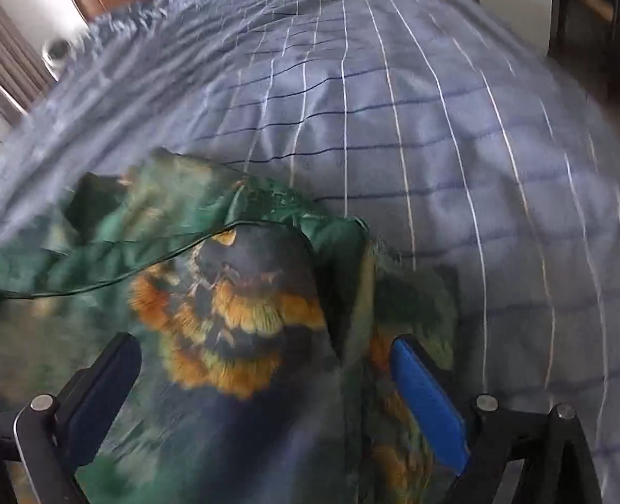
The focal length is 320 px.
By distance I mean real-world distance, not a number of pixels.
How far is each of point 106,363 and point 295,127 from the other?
0.877ft

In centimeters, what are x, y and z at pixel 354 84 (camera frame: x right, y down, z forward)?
(5.1, -17.3, 30.0)

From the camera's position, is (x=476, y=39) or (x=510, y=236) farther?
(x=476, y=39)

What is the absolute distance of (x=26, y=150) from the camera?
1.792 feet

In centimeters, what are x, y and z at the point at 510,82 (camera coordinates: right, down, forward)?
(20.7, -16.2, 24.0)

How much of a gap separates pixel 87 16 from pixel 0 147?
1125 millimetres

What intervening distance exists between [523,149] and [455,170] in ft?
0.225

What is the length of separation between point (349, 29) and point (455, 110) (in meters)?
0.278

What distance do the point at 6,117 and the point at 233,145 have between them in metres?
2.420

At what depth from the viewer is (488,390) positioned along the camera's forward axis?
14.8cm

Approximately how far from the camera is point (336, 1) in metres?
0.509

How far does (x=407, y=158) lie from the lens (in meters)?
0.240

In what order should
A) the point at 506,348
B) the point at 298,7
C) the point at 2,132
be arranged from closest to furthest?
the point at 506,348 → the point at 298,7 → the point at 2,132

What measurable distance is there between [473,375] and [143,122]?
48.6cm

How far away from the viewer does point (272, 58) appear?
40.0 cm

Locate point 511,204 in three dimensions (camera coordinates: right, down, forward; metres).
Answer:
(0.147, -0.032, 0.195)

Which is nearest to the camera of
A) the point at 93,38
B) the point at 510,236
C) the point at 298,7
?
the point at 510,236

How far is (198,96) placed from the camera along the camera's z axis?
1.276 feet

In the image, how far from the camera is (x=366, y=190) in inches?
9.39

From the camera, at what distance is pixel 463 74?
26.4cm

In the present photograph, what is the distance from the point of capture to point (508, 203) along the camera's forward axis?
0.196 metres

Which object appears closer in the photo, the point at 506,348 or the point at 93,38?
the point at 506,348

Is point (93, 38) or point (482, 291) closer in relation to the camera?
point (482, 291)
